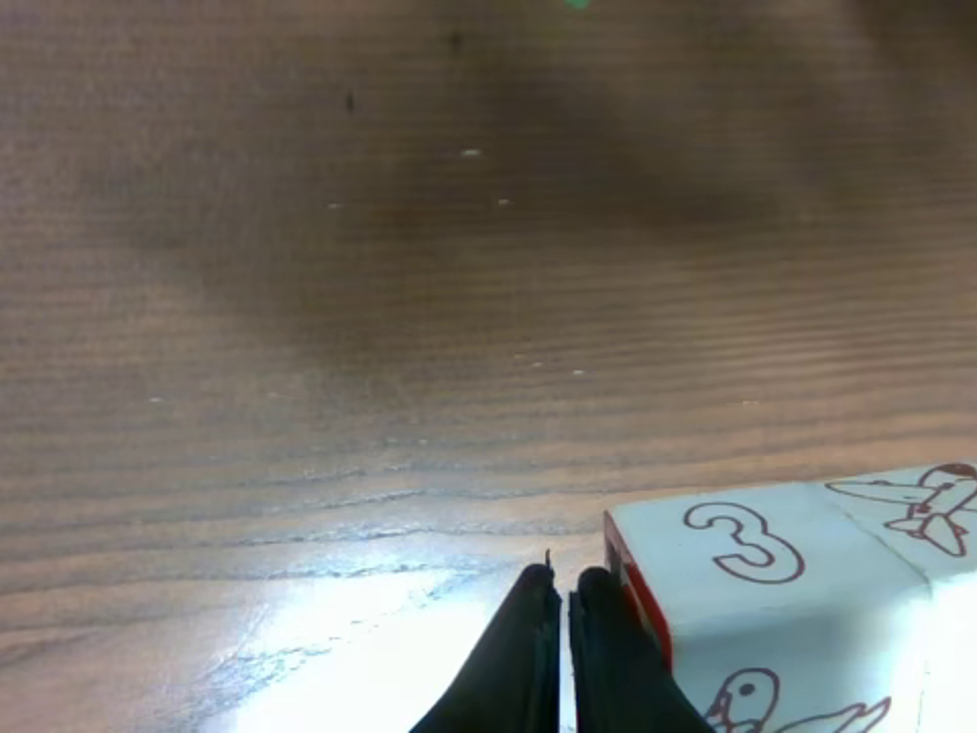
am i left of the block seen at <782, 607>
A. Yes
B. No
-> A. Yes
